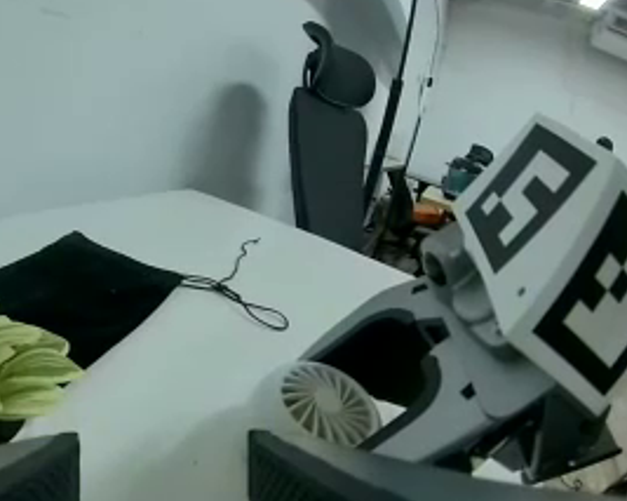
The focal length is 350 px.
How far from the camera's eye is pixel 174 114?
2.192 feet

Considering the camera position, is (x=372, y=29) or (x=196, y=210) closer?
(x=196, y=210)

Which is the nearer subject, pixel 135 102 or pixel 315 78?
pixel 135 102

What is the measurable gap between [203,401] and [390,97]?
3.872 ft

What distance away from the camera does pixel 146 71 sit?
557 mm

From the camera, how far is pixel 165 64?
0.60 meters

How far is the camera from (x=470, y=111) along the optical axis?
13.391 ft

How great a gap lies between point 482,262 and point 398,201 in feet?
8.39

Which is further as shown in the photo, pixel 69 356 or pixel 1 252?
pixel 1 252

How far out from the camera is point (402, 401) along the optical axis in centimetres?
23.1

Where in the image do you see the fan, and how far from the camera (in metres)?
[329,403], 0.183 metres

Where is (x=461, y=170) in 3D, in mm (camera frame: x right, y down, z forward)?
(858, -445, 2126)

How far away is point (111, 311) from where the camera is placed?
0.24 m

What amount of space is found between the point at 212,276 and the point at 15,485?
32.5 centimetres

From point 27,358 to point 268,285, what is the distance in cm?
29.0

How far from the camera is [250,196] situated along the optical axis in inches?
43.83

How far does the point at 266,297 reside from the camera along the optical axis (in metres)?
0.36

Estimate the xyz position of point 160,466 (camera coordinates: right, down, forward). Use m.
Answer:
(-0.070, 0.113, 0.153)
